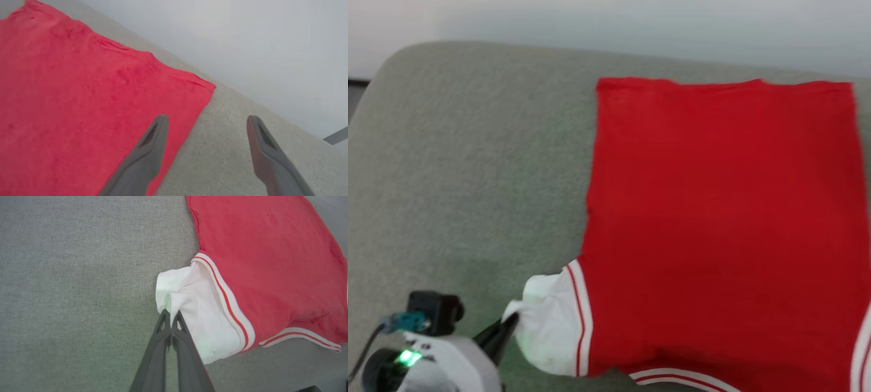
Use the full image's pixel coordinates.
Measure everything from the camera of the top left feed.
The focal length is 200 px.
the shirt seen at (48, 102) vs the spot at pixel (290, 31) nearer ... The shirt seen at (48, 102).
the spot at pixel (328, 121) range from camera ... 44.4 cm.
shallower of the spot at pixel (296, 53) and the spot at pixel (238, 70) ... The spot at pixel (296, 53).
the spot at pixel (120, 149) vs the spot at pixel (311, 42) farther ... The spot at pixel (311, 42).
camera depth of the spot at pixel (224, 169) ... 25.2 cm.
